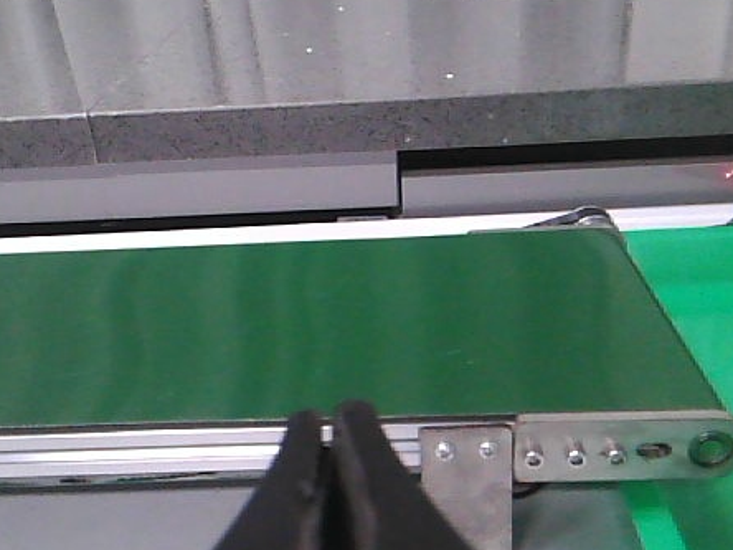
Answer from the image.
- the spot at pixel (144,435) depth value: 298 millimeters.
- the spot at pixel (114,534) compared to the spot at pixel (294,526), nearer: The spot at pixel (294,526).
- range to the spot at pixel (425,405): 302 millimeters.
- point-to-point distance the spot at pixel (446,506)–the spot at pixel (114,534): 144 millimeters.
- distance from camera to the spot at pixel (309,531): 82 millimeters.
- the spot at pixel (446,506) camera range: 310 millimeters.
